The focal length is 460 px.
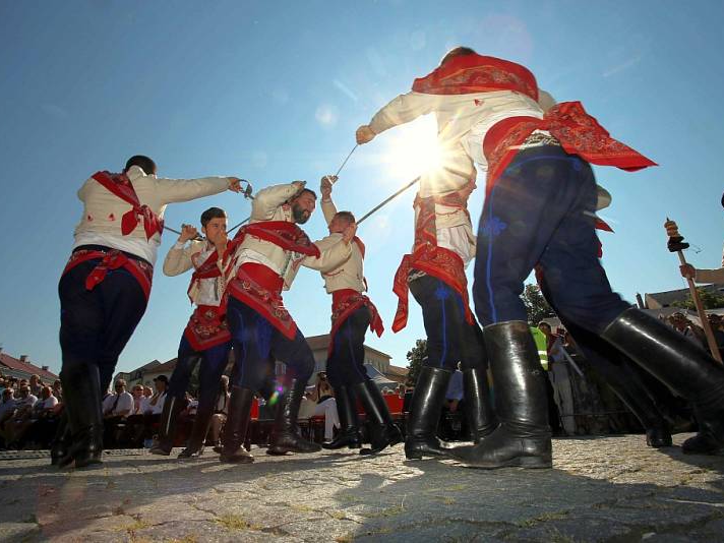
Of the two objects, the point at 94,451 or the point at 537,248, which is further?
the point at 94,451

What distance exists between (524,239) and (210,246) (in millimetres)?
3671

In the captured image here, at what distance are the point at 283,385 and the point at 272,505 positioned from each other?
107 inches

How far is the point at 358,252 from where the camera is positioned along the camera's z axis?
4.90m

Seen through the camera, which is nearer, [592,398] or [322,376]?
[592,398]

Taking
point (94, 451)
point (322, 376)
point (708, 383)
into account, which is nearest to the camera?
point (708, 383)

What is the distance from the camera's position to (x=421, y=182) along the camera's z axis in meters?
3.39

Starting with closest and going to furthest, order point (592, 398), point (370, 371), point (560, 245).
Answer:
point (560, 245) < point (592, 398) < point (370, 371)

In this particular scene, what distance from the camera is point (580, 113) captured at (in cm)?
220

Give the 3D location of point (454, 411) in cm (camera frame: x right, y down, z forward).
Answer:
(166, 253, 834)

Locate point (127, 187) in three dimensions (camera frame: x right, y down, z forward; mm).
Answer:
(-1774, -635, 3408)

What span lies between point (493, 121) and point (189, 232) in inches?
129

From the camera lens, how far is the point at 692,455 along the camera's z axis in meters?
2.32

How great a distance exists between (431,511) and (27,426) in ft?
33.8

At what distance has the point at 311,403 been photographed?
11.6 metres

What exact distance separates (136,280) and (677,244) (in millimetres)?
6037

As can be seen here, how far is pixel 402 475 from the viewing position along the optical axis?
2.16 m

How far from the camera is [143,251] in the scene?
11.0 ft

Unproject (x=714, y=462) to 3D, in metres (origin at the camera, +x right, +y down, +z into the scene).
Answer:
(1.52, 0.82, 2.02)

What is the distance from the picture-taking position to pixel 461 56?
8.46 ft

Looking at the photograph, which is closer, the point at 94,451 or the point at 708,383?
the point at 708,383

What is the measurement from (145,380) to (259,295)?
227 ft

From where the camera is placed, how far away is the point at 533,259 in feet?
7.21
